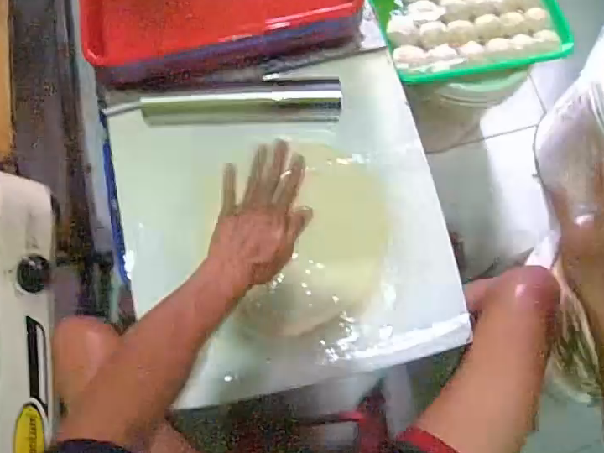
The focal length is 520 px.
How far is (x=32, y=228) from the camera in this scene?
59.1cm

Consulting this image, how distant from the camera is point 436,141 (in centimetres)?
114.2

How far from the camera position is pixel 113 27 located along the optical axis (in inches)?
24.77

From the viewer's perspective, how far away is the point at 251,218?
60.0cm

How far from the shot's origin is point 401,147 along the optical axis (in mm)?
635

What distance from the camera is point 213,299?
497 mm

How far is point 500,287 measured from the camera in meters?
0.62

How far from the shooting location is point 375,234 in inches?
24.25

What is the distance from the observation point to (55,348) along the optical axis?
0.58 metres
